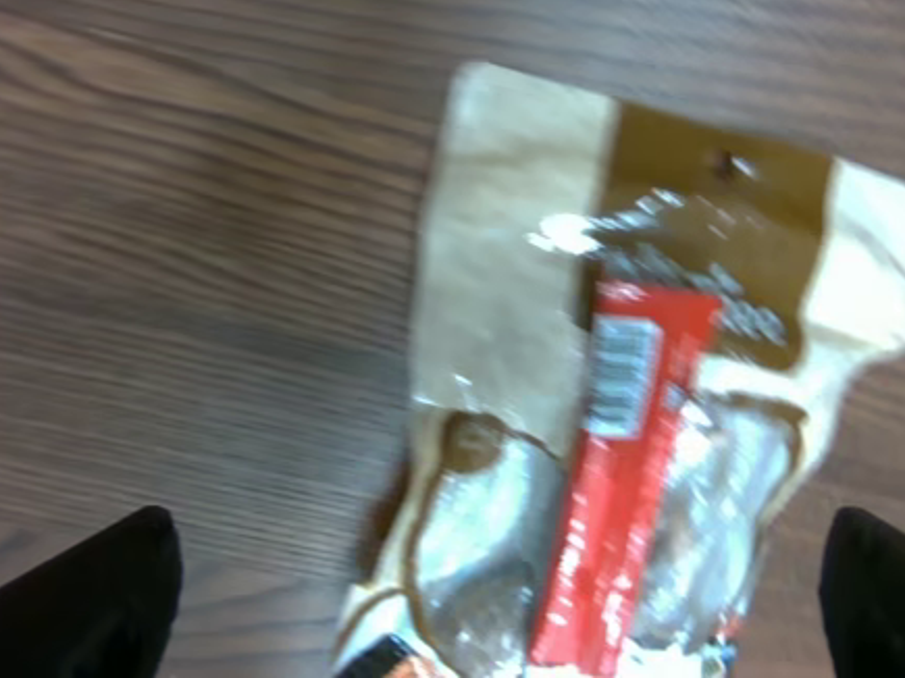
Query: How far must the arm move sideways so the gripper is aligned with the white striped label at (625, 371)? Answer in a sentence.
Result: It's 3.6 centimeters right.
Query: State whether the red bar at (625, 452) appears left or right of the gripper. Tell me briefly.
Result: Should be right.
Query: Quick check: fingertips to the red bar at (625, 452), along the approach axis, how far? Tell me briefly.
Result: Something like 7.8 centimeters.
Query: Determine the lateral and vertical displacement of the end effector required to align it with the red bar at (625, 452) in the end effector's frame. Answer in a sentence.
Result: Move the gripper 3.7 centimeters right and 4.6 centimeters down.
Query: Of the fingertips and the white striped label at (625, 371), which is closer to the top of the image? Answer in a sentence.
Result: The white striped label at (625, 371) is nearer the top of the image than the fingertips.
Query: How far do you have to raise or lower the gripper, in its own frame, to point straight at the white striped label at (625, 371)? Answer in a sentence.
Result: Go 2.2 centimeters down.
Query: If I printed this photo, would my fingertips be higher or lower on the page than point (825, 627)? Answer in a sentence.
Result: In the photo, the fingertips appear higher than point (825, 627).
